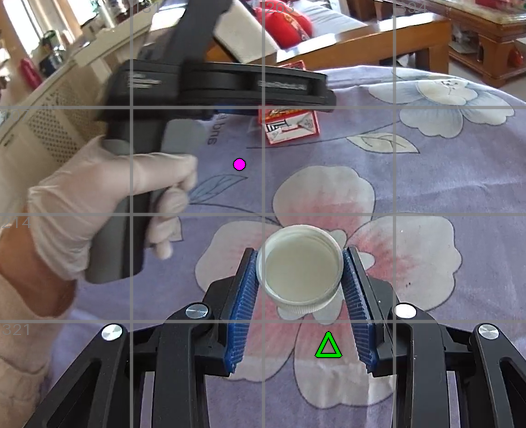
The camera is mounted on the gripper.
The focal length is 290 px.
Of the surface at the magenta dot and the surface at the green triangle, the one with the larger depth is the surface at the magenta dot.
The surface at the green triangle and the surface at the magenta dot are 17 cm apart.
